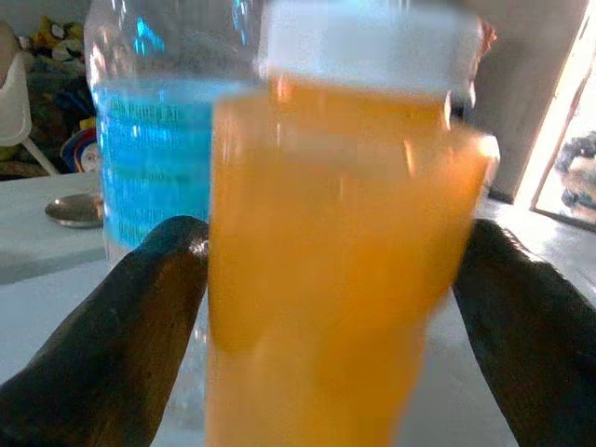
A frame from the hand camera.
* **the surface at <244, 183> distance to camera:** 7 cm.
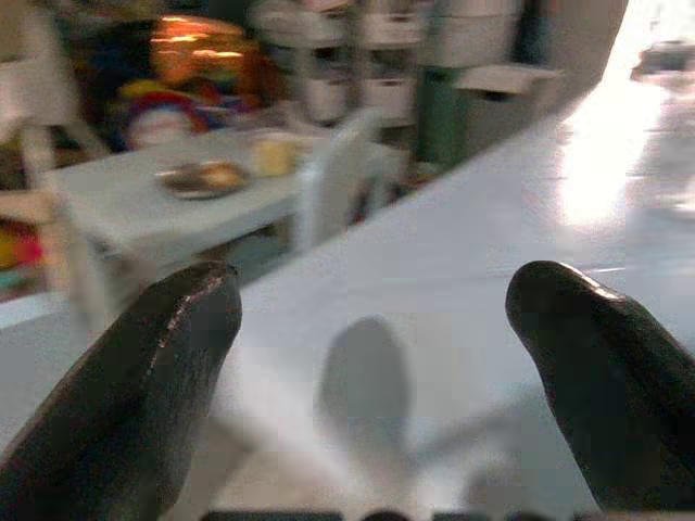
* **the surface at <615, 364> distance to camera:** 7 cm.
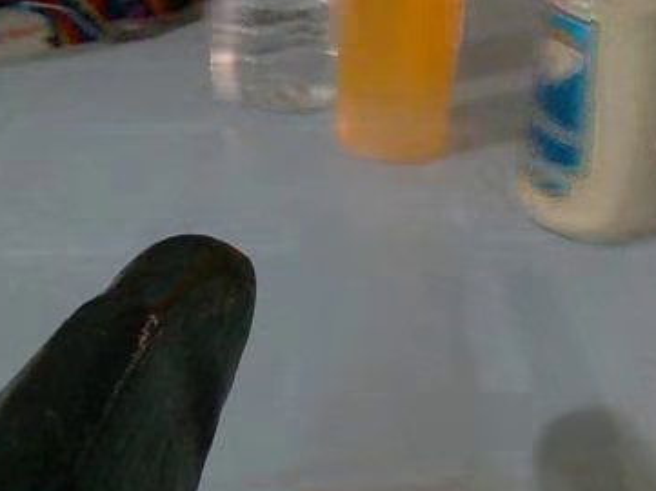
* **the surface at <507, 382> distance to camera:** 20 cm.
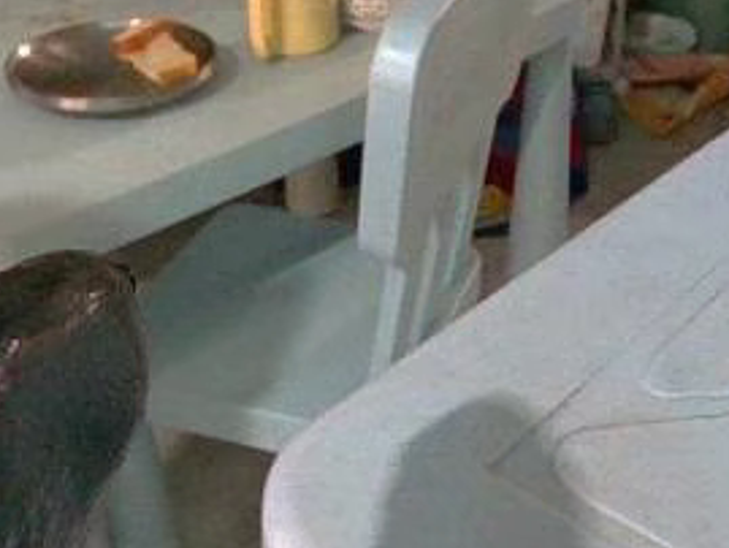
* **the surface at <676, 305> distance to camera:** 21 cm.
